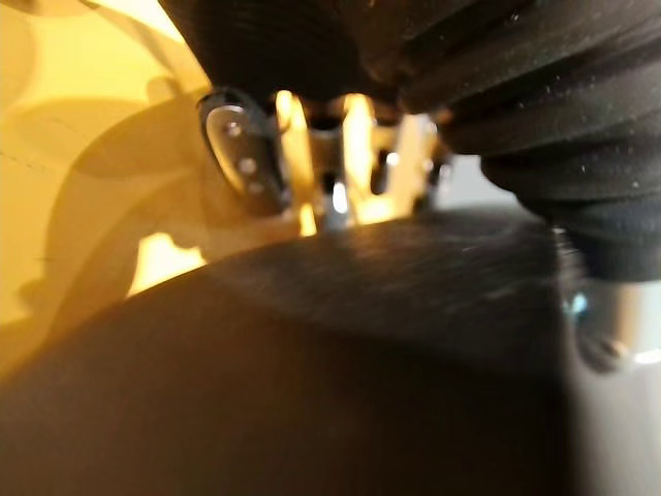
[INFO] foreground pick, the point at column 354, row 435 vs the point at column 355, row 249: The point at column 354, row 435.
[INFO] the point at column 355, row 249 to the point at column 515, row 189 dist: 0.045 m.
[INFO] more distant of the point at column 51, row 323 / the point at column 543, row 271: The point at column 51, row 323.
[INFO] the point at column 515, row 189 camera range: 0.081 m.
